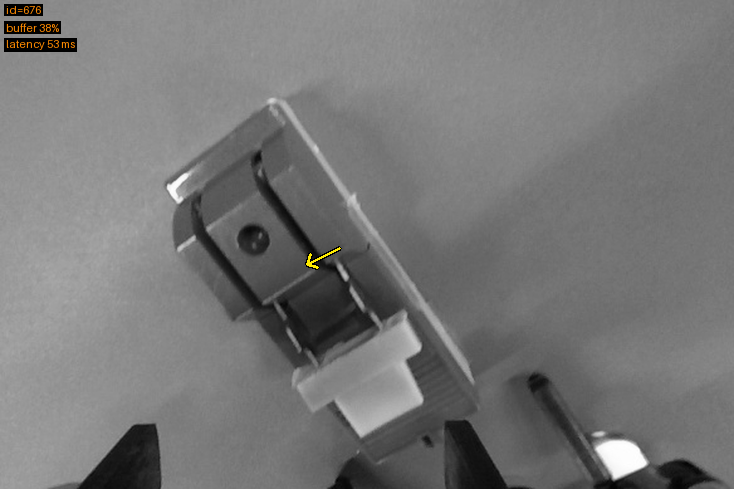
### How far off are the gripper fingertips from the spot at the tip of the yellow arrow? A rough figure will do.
7cm

